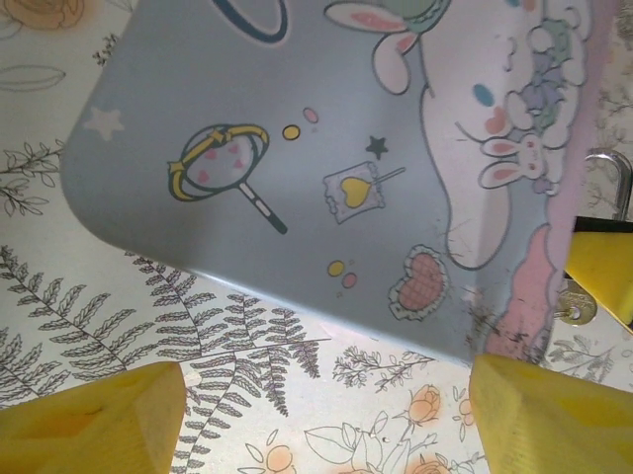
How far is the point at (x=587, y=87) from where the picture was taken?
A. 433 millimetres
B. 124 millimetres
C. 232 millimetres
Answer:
B.
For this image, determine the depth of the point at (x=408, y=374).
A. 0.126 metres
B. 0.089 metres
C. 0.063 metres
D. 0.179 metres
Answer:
D.
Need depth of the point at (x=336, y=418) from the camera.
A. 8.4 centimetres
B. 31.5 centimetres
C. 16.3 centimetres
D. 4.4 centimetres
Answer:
C.
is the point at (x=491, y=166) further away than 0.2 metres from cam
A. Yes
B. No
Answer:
B.
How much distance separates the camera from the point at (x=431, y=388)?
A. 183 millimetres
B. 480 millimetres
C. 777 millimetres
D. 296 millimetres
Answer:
A.
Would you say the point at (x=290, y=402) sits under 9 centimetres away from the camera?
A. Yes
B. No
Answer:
B.
